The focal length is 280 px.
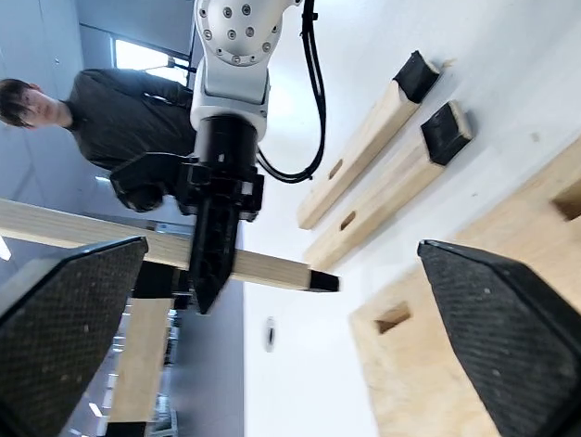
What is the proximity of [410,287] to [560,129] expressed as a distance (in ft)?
0.408

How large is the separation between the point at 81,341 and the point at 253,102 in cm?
19.7

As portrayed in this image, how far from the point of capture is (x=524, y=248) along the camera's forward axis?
0.462 feet

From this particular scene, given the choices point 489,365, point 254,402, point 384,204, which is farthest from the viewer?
point 254,402

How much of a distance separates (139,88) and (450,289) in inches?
59.46

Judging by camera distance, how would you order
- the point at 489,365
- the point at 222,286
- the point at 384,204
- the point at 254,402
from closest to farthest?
the point at 489,365 → the point at 222,286 → the point at 384,204 → the point at 254,402

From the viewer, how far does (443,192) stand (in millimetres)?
219

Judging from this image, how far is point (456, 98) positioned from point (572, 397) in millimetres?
233

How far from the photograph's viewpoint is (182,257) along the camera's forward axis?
179 mm

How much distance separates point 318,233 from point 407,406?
23.3 centimetres

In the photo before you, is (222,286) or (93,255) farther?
(222,286)

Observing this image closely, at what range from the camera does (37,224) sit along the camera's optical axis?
160 millimetres

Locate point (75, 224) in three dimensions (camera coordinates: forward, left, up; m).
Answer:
(0.166, 0.128, -0.003)

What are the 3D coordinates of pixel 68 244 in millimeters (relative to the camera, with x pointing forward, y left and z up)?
(164, 131, -15)

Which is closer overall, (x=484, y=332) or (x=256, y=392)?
(x=484, y=332)

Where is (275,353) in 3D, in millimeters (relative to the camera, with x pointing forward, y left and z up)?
(452, 25, -223)

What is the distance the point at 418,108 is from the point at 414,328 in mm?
185

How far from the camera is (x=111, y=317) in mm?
73

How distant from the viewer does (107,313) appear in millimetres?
72

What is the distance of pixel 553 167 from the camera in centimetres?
13.5

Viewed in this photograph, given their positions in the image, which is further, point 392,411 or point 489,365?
point 392,411

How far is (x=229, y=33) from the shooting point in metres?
0.194

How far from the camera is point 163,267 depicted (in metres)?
0.184
